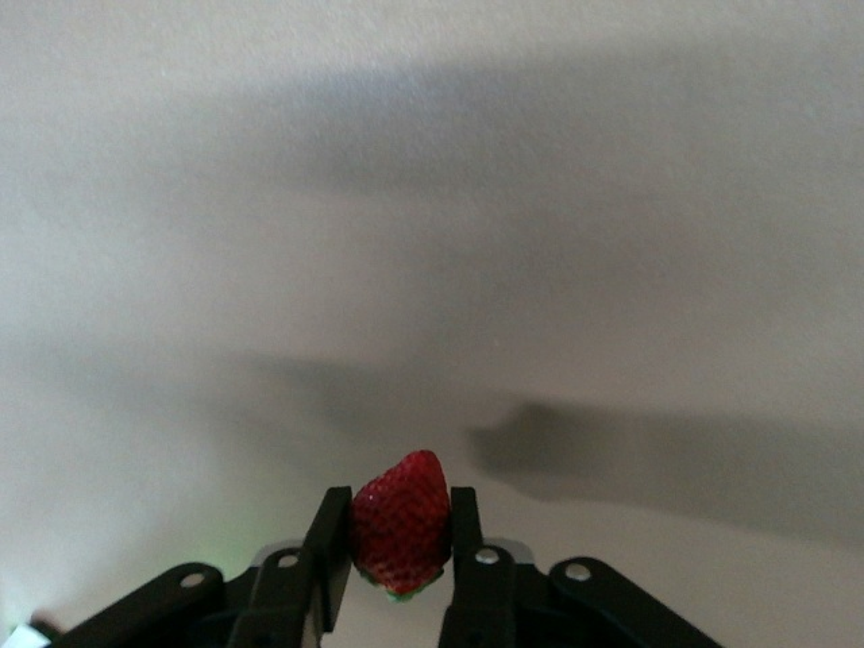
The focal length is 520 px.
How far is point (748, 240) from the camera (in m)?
0.125
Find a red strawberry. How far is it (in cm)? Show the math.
Position in the image: (400, 512)
Opposite edges: (397, 464), (402, 598)
Apparent span = √((402 - 397)² + (598 - 464)²) = 134 px
True span ≈ 3.6 cm
Depth = focal length · true span / apparent span = 520 · 3.6 / 134 = 14.0 cm
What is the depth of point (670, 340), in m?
0.144
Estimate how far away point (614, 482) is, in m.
0.172
